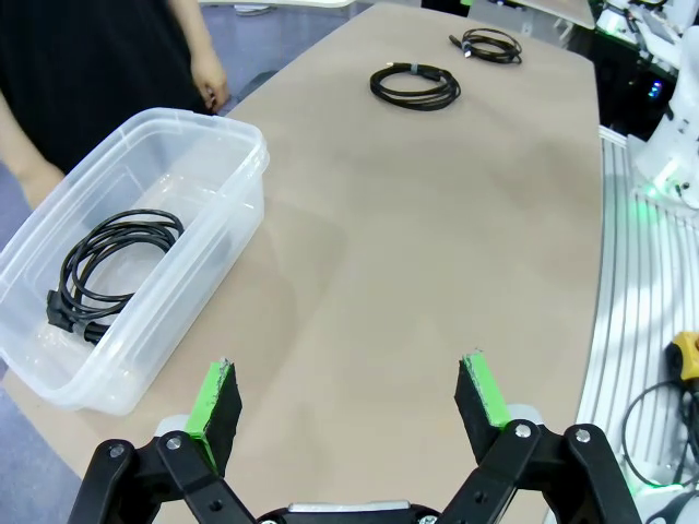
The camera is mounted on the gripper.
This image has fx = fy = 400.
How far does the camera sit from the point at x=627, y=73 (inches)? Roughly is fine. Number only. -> 53
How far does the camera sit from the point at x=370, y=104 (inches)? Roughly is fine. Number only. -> 24
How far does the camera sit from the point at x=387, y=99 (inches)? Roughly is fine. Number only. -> 24
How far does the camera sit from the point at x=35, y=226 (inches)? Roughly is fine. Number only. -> 13
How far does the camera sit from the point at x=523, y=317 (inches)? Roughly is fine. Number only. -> 15
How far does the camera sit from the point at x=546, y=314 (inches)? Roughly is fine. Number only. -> 16
